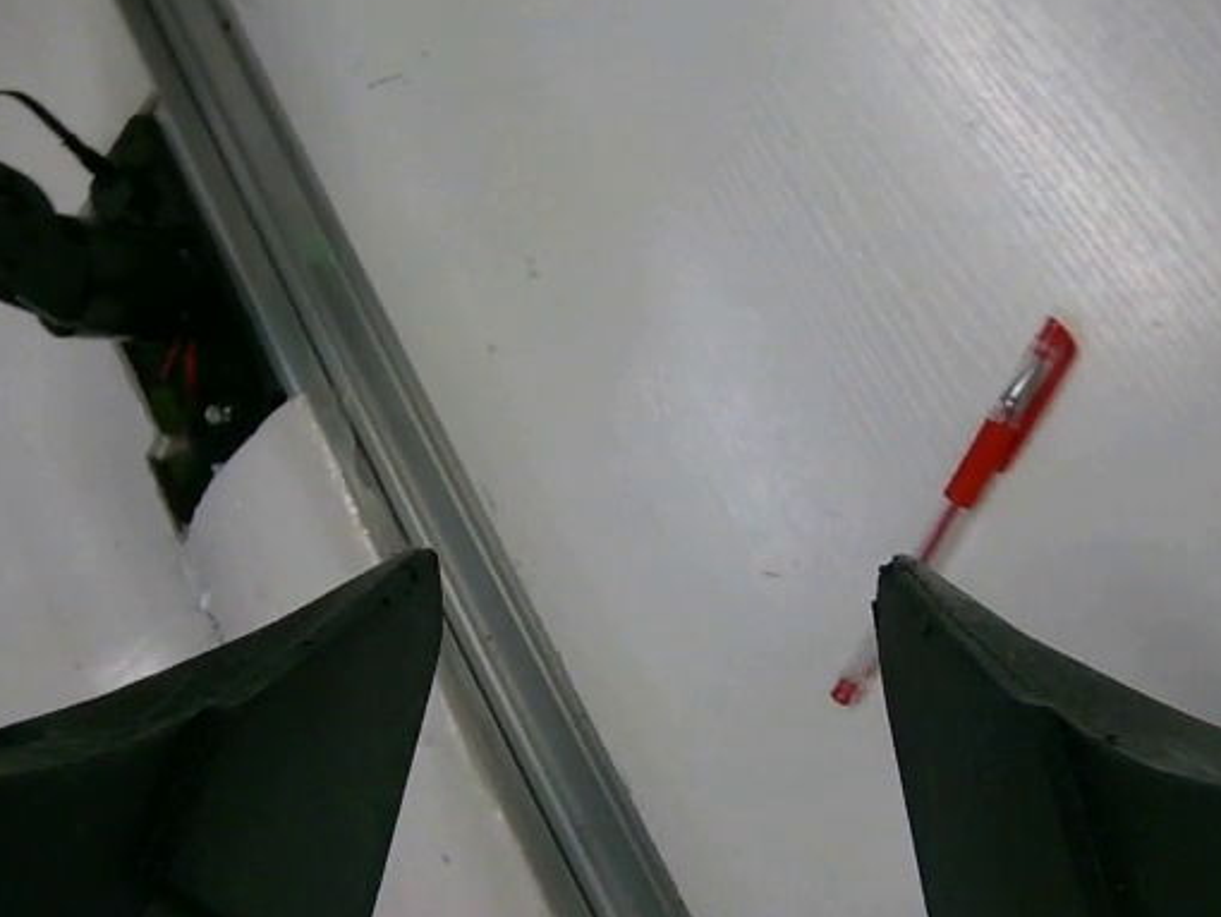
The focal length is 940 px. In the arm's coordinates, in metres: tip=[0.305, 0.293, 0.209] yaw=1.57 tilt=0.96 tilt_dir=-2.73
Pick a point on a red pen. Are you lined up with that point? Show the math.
Red pen: at (1018, 410)
Spot straight below the gripper: (960, 502)
Gap right in the picture: about 0.018 m
Gap up in the picture: about 0.030 m
Picture right, in the arm's axes = (cos(yaw), sin(yaw)) = (cos(1.57), sin(1.57)) = (0.001, 1.000)
Picture up, in the arm's axes = (-sin(yaw), cos(yaw)) = (-1.000, 0.001)
Move = gap right * picture right + gap up * picture up = 0.018 * (0.001, 1.000) + 0.030 * (-1.000, 0.001) = (-0.030, 0.018) m
New position = tip + move = (0.305, 0.293) + (-0.030, 0.018) = (0.275, 0.311) m
Length of the move = sqrt((-0.030)^2 + 0.018^2) = 0.035 m
Lined up (within 0.02 m)? 0.035 >= 0.02, so no
